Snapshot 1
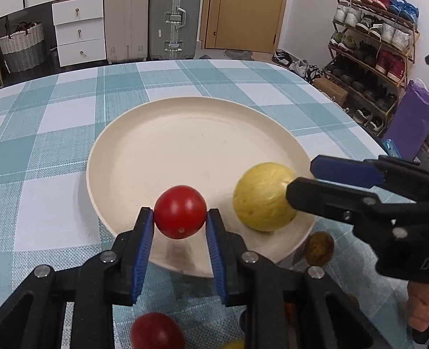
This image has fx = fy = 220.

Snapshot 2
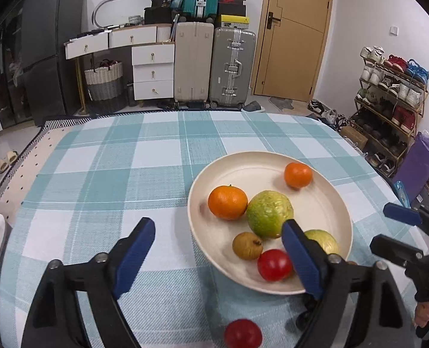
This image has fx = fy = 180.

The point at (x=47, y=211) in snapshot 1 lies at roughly 15.6 centimeters from the camera.
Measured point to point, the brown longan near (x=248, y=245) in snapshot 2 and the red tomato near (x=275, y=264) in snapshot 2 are 3.3 centimeters apart.
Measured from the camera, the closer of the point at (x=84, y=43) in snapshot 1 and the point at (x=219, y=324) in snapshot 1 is the point at (x=219, y=324) in snapshot 1.
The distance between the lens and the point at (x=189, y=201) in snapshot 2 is 20.0 centimeters.
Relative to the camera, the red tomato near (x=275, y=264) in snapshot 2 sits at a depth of 14.7 centimeters.
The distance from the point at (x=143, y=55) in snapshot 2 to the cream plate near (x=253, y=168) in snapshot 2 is 155.7 centimeters.
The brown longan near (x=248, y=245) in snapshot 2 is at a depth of 16.5 centimeters.
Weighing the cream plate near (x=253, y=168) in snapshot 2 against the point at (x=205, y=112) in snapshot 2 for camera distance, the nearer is the cream plate near (x=253, y=168) in snapshot 2.
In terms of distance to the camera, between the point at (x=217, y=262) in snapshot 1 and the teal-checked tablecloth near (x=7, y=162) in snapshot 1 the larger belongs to the teal-checked tablecloth near (x=7, y=162) in snapshot 1.
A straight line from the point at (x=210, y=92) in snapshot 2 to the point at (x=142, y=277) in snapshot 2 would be 164.4 centimeters long.
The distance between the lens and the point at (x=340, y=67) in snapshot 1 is 155.1 centimeters.
